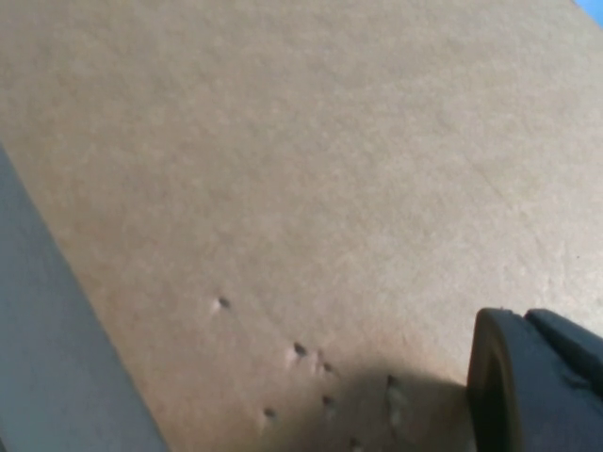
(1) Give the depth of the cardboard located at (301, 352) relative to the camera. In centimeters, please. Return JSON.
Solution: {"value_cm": 10.8}
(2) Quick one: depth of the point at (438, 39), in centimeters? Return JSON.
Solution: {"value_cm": 19.4}
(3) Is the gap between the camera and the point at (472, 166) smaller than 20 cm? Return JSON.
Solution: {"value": true}
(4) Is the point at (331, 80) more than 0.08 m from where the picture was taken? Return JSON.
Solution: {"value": true}
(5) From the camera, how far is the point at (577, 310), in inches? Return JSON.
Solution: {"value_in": 5.9}
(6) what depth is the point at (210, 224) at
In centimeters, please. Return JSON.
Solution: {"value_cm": 11.4}
